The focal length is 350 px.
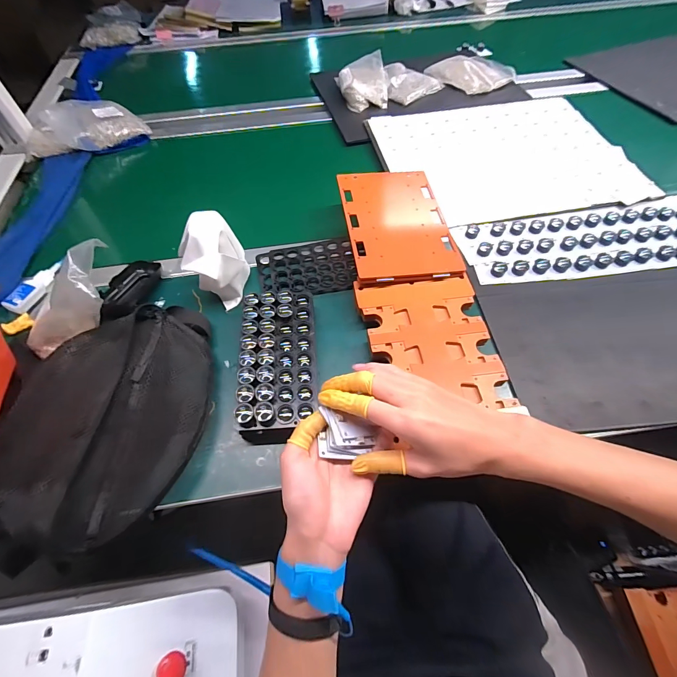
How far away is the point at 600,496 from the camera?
0.292 metres

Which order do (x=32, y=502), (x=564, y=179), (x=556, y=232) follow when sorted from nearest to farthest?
(x=32, y=502), (x=556, y=232), (x=564, y=179)

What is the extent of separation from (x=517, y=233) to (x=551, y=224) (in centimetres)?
6.1

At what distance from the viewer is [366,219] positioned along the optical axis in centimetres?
55.0

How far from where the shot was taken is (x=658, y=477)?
0.294 metres

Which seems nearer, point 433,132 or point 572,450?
point 572,450

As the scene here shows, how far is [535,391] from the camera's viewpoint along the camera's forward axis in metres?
0.464

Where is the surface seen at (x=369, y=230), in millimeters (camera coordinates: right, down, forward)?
(47, -171, 538)

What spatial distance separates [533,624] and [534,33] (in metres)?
2.087

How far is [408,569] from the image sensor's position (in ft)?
1.660

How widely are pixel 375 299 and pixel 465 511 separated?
12.84 inches

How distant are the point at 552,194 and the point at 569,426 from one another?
45.9cm

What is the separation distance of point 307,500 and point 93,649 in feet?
0.944

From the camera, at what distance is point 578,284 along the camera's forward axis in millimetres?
550

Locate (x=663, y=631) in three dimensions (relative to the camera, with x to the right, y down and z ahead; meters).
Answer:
(0.626, 0.563, 0.732)

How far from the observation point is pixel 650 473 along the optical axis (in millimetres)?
296

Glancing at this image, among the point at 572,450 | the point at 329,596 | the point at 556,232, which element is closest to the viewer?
the point at 329,596

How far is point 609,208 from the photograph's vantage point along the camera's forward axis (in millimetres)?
643

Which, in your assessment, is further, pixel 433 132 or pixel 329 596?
pixel 433 132

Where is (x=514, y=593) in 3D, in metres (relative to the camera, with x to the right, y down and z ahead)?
(0.218, 0.316, 0.462)

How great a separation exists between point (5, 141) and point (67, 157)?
190mm

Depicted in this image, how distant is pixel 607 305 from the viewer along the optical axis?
1.710 ft

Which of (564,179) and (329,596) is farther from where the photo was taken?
(564,179)
